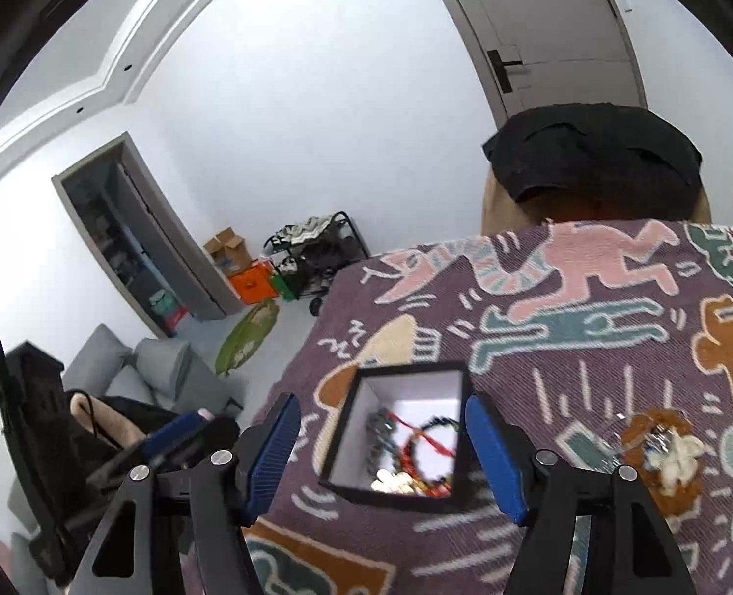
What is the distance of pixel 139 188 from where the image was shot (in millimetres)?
1935

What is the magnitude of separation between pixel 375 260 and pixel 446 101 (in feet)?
4.085

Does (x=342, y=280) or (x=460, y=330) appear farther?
(x=342, y=280)

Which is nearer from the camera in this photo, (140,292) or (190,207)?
(190,207)

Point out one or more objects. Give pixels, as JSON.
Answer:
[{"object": "grey-green bead strand", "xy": [380, 435]}]

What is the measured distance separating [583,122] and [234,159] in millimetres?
2081

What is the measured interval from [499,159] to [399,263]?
0.990ft

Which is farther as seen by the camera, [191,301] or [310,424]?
[191,301]

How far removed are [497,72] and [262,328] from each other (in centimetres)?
222.5

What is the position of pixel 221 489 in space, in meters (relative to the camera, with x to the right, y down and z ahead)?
(-0.039, 0.049, 0.061)

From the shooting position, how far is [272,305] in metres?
2.409

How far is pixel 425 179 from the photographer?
157.8 centimetres

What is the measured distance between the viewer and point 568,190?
0.441 m

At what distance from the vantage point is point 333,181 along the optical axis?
5.786 ft

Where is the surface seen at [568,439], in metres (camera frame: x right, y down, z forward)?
(0.161, 0.111, 0.183)

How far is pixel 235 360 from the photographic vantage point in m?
2.013

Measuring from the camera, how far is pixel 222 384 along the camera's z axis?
4.854ft

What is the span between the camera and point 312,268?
2.011 meters
